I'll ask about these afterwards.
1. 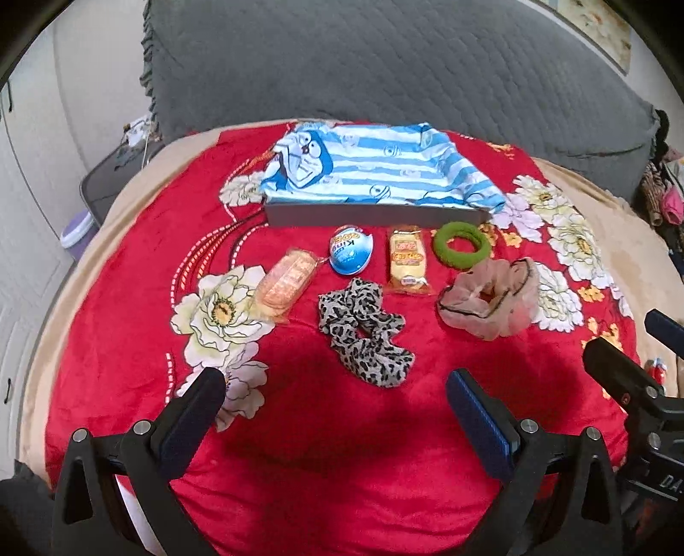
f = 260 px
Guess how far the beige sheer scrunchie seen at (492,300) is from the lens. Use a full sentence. The beige sheer scrunchie seen at (492,300) appears at a camera distance of 23.6 cm.
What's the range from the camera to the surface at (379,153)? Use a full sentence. From the viewpoint of this photo, the surface at (379,153) is 46.1 cm away.
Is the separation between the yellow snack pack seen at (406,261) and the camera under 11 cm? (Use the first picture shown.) no
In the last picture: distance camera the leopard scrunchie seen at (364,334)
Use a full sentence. The camera depth at the leopard scrunchie seen at (364,334) is 22.8 cm.
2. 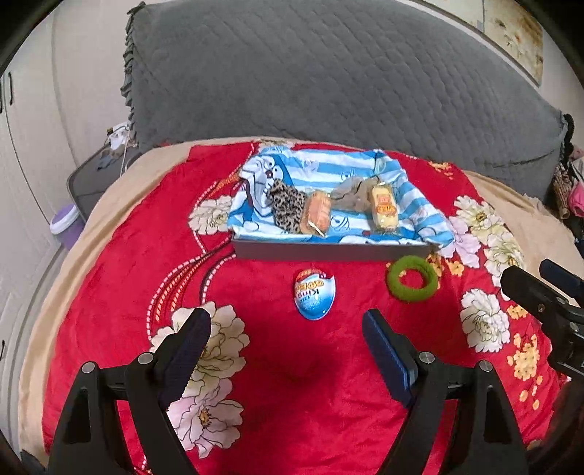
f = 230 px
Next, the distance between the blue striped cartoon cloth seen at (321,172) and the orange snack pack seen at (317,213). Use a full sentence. The vector from the blue striped cartoon cloth seen at (321,172) to the orange snack pack seen at (317,213) has a length of 16.3 cm.
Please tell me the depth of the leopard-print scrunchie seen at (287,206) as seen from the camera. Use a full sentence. The distance from the camera to the leopard-print scrunchie seen at (287,206) is 36.6 cm.
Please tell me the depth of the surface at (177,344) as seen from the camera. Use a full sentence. The picture puts the surface at (177,344) at a depth of 8.0 cm.
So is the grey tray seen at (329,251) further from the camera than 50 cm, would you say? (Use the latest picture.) no
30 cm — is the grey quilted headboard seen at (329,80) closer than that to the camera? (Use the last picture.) no
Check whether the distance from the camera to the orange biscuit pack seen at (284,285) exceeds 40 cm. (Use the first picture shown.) no
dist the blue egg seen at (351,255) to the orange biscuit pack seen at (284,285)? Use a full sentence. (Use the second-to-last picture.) The blue egg seen at (351,255) and the orange biscuit pack seen at (284,285) are 7.6 cm apart.
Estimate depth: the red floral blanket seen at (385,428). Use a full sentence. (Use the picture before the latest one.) Along the camera's viewing axis, the red floral blanket seen at (385,428) is 19.4 cm out.
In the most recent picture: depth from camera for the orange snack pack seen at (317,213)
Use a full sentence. The orange snack pack seen at (317,213) has a depth from the camera of 33.6 cm.
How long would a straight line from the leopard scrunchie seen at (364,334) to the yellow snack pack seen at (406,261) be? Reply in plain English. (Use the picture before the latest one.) Straight-line distance, the leopard scrunchie seen at (364,334) to the yellow snack pack seen at (406,261): 10.1 cm.
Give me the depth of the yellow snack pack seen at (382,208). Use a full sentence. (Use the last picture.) Looking through the camera, the yellow snack pack seen at (382,208) is about 33.5 cm away.
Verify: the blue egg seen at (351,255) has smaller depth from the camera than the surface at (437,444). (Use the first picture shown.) no
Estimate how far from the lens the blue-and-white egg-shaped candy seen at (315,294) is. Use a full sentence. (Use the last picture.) Seen from the camera, the blue-and-white egg-shaped candy seen at (315,294) lies at a depth of 25.1 cm.
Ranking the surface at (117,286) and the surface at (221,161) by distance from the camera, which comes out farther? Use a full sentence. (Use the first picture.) Of the surface at (117,286) and the surface at (221,161), the more distant from the viewpoint is the surface at (221,161).
